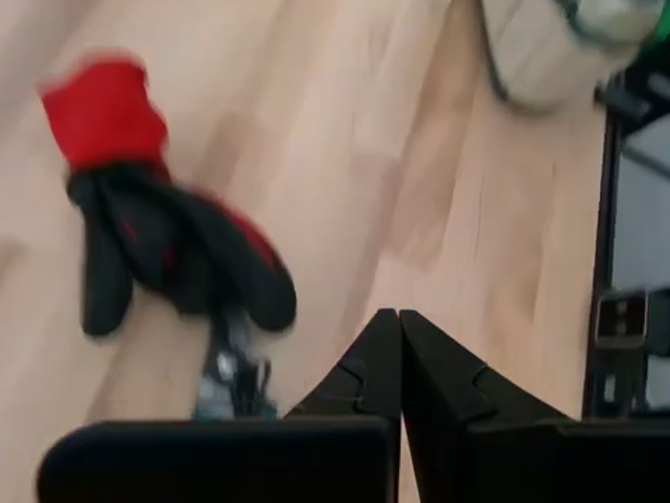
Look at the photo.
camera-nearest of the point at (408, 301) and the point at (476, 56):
the point at (408, 301)
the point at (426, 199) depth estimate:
363 mm
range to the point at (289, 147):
342 mm
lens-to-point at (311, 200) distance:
334 mm
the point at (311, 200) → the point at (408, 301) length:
103 mm
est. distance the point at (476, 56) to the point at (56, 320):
407 mm
